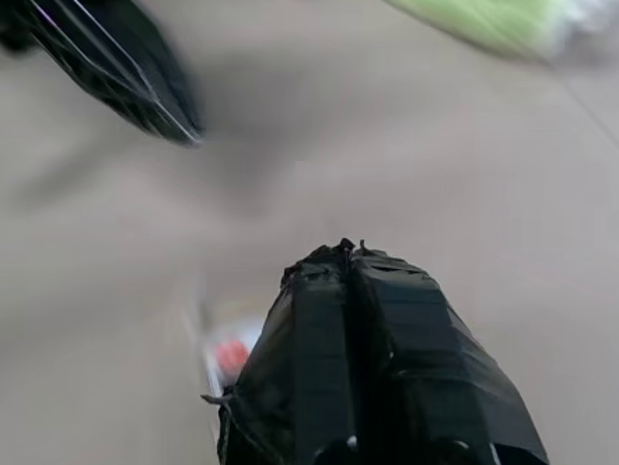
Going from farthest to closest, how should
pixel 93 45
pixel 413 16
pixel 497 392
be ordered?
pixel 413 16 > pixel 93 45 > pixel 497 392

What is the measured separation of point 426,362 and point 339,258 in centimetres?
3.1

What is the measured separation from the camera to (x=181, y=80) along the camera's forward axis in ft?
0.59

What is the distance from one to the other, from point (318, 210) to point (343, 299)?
136 millimetres

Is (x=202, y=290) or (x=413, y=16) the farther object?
(x=413, y=16)

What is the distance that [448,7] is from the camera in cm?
27.1

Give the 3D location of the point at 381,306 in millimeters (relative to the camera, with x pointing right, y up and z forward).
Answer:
(9, -9, 71)

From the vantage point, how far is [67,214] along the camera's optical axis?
0.20 meters

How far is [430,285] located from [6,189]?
18.5cm

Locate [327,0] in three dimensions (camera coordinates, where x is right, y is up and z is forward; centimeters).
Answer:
(0.9, 12.1, 28.8)

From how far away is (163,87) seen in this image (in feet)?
0.57

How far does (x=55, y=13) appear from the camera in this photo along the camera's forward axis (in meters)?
0.17

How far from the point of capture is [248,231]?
20.0 cm

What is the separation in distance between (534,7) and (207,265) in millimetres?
187

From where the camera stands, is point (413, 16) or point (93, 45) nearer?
point (93, 45)

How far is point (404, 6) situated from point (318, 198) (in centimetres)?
13.4

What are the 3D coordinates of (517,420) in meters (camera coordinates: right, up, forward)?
(0.023, -0.021, 0.061)

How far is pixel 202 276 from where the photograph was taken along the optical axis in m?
0.19

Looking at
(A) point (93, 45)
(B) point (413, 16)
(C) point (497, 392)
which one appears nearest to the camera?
(C) point (497, 392)

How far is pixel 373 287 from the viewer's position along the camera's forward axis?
0.249 feet

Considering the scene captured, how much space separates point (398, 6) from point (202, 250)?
0.575ft

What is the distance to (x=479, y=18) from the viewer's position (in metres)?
0.26
